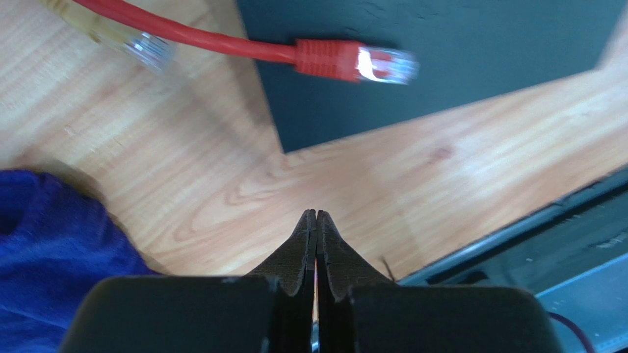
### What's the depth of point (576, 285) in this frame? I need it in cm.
36.7

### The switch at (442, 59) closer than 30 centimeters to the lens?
yes

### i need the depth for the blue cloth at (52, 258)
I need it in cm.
15.5

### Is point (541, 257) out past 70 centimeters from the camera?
no

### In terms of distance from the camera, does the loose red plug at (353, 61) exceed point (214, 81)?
no

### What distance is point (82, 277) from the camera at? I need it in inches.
6.7

